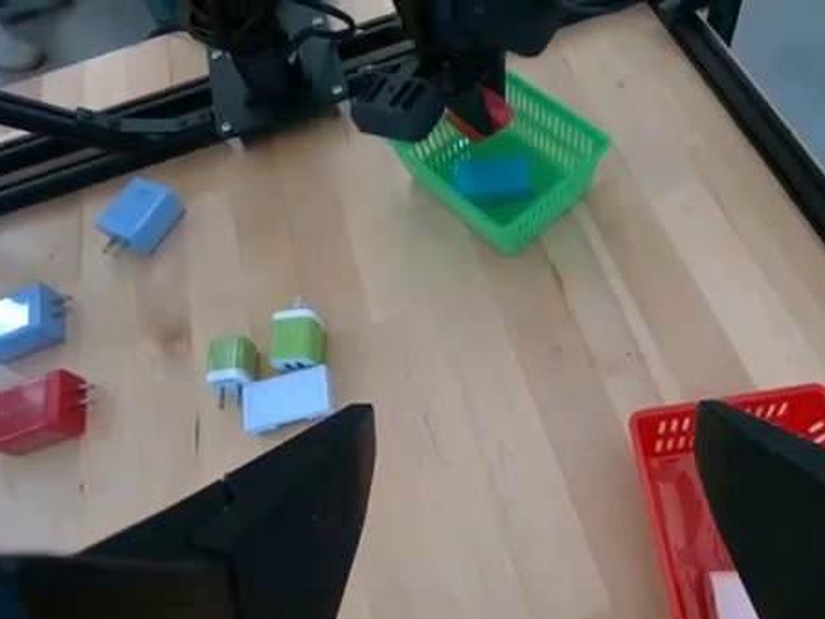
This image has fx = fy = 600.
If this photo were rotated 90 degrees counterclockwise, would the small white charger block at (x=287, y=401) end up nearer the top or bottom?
Bottom

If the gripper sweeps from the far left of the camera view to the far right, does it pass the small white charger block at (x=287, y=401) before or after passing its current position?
Before

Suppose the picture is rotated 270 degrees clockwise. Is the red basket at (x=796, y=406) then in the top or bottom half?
Top

